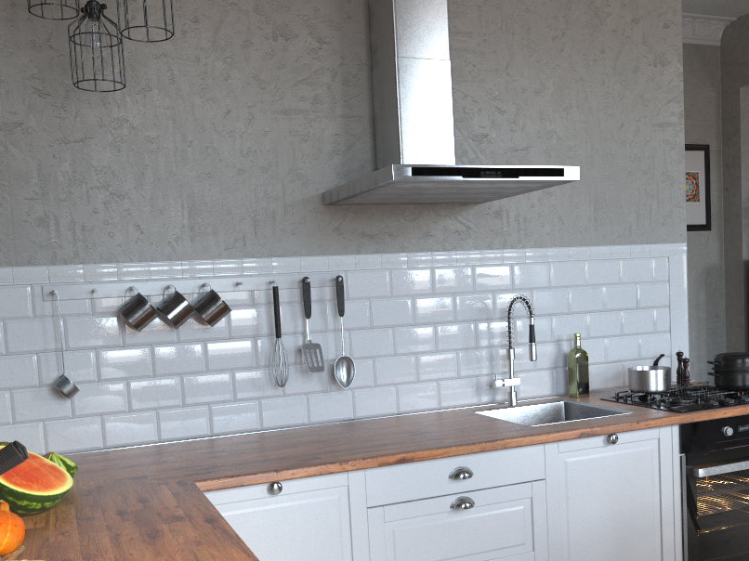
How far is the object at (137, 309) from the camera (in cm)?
291.6
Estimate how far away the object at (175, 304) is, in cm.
296.6
